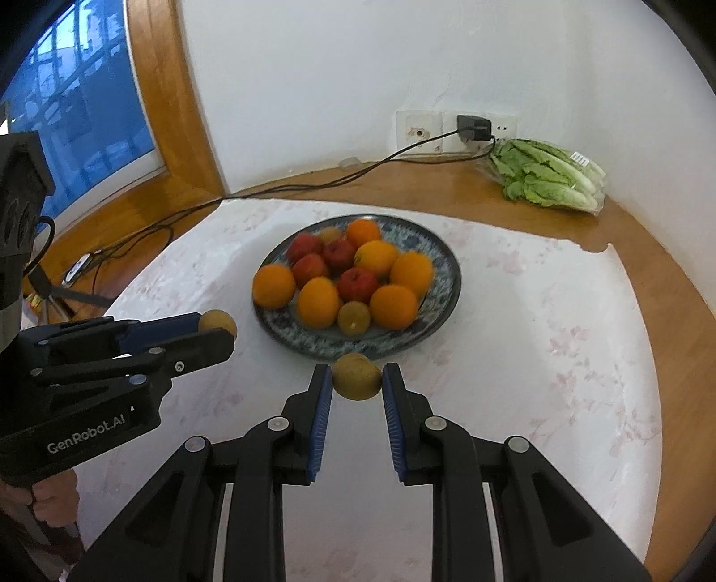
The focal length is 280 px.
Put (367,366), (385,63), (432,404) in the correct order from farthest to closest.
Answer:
(385,63), (432,404), (367,366)

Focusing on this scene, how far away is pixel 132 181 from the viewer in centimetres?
43.3

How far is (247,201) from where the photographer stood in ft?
1.32

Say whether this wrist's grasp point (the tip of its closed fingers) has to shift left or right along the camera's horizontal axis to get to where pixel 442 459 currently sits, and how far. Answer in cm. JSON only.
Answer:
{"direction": "right", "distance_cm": 2.2}

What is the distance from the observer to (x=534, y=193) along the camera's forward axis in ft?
1.05

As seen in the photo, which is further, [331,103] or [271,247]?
[331,103]

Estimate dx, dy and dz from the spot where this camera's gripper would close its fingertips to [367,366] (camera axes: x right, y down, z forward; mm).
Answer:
(3, -7, -6)

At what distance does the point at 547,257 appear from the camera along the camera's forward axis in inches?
9.44

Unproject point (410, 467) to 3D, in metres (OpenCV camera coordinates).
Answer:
(0.015, 0.046, 0.065)

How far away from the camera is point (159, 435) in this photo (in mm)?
155

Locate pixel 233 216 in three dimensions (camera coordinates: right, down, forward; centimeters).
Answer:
(-18.3, -12.5, 37.0)

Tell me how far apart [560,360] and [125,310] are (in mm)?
445

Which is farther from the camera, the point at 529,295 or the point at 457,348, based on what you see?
the point at 529,295

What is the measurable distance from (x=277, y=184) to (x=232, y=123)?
0.14 m

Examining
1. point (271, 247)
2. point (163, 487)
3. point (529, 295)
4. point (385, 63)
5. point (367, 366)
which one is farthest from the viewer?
point (385, 63)

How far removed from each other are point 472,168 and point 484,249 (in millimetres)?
242

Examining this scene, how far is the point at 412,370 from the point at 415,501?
0.09 m

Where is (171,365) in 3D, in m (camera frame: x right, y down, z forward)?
(-0.081, 0.028, 0.099)

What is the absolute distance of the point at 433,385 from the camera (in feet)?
0.56

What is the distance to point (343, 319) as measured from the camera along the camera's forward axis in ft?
0.62

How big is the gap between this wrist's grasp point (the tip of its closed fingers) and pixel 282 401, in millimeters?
75

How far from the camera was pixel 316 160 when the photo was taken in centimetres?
45.0

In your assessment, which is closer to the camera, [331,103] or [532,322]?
[532,322]

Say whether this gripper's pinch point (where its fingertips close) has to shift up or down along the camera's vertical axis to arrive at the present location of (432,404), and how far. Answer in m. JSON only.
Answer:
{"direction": "down", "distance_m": 0.029}

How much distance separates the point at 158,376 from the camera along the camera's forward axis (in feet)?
0.28

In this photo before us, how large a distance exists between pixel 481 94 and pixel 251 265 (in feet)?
1.67

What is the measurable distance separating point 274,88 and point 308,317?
1.304 feet
